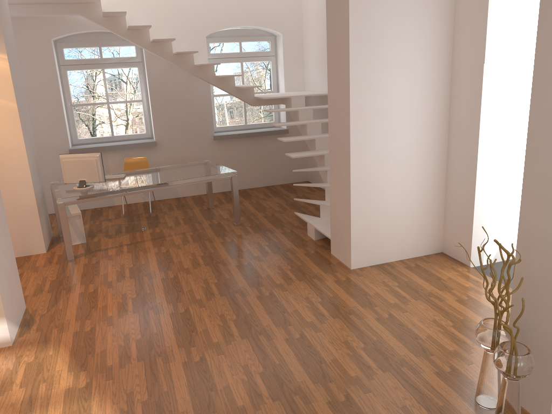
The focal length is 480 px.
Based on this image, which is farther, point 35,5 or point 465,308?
point 35,5

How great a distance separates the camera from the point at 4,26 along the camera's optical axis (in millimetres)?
5320

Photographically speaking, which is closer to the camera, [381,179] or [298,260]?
[381,179]

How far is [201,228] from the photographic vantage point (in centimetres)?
651

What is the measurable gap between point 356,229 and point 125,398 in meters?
2.69

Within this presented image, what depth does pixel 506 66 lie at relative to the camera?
14.5ft

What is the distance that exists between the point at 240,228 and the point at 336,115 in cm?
229

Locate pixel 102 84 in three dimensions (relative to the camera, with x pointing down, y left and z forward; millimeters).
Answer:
(-2390, 3378, 9317)

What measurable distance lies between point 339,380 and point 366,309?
1.02m

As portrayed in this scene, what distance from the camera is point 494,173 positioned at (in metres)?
4.68

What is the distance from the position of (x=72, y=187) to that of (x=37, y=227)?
2.06 ft

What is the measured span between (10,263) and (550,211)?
4.15m

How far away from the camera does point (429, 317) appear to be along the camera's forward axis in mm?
3971

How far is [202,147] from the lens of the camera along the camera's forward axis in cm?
813

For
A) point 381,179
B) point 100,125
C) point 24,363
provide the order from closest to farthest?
point 24,363 < point 381,179 < point 100,125

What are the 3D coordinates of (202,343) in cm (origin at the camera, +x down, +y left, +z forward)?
(107, 57, 376)

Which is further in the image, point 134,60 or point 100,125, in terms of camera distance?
point 100,125

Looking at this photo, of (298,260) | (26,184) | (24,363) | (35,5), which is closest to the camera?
(24,363)

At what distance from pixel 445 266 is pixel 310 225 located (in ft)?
5.59

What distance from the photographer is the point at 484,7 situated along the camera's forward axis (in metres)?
4.23

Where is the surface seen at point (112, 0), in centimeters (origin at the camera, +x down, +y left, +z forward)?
(-309, 244, 715)

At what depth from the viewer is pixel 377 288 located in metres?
4.52

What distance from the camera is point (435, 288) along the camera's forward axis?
4.46 metres
